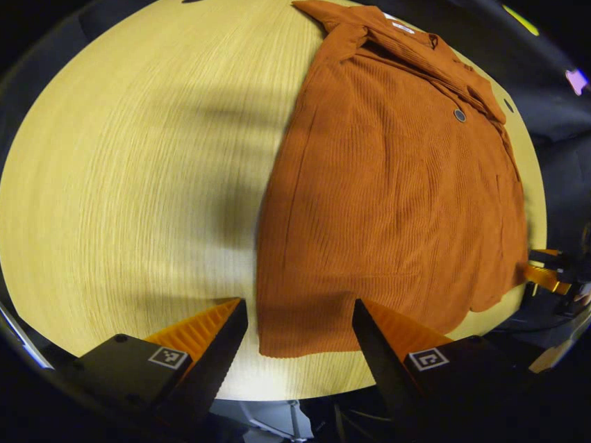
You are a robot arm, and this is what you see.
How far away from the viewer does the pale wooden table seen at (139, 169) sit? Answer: 0.157 metres, roughly.
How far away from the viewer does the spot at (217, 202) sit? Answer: 0.166 metres, roughly.
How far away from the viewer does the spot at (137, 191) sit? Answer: 0.157 metres, roughly.
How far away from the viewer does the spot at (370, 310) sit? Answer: 0.123 metres, roughly.
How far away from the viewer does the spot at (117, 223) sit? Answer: 0.153 metres, roughly.
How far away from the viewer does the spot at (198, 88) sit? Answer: 0.165 metres, roughly.
